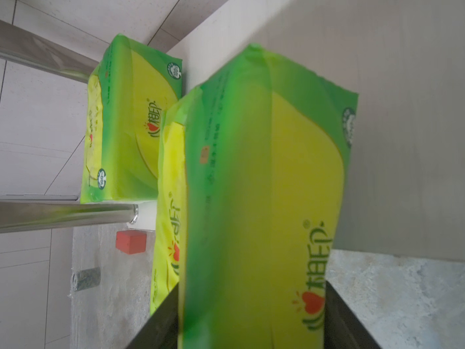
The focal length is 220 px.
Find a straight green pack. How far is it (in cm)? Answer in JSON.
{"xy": [135, 85], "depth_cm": 19.6}
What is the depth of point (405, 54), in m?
0.111
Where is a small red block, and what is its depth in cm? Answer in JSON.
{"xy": [130, 239], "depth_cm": 38.3}
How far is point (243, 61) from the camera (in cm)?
6.5
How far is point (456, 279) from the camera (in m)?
0.138
